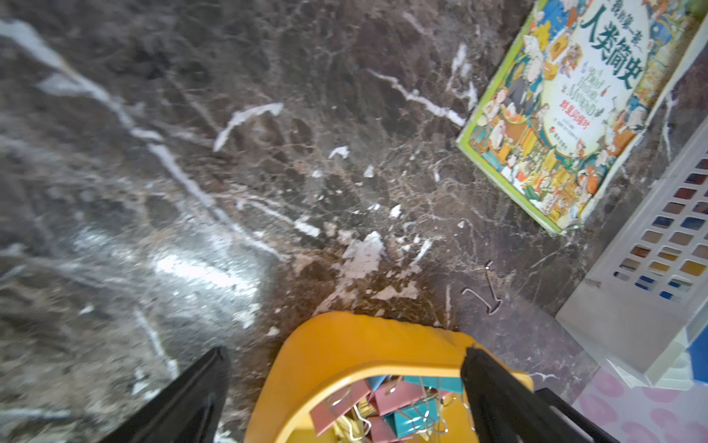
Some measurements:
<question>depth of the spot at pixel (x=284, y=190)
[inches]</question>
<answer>5.9 inches from the camera.</answer>
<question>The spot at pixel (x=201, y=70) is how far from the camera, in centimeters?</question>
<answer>It's 11.8 centimeters away.</answer>
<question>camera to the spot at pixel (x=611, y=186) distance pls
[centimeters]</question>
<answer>Depth: 28.5 centimeters.</answer>
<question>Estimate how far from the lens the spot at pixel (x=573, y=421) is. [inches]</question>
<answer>It's about 9.7 inches away.</answer>
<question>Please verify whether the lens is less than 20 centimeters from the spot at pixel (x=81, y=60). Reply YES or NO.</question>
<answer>YES</answer>
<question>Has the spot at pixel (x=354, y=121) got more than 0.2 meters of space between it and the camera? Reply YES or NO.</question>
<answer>NO</answer>
